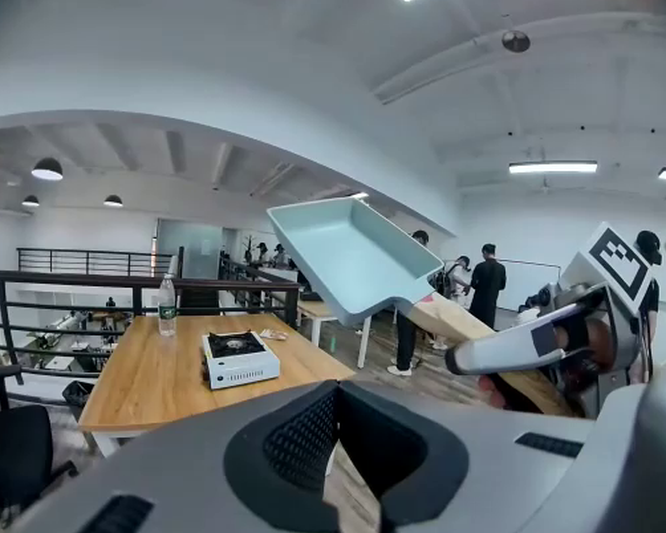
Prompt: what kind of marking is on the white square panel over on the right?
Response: a black and white blocky code marker

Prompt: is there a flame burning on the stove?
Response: no, there's no flame showing on the stove.

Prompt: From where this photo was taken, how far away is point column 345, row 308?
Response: Approximately 7.0 inches

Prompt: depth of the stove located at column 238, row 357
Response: Approximately 26.1 inches

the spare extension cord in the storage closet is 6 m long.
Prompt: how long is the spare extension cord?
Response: 6 m

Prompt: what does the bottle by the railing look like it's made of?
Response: clear plastic

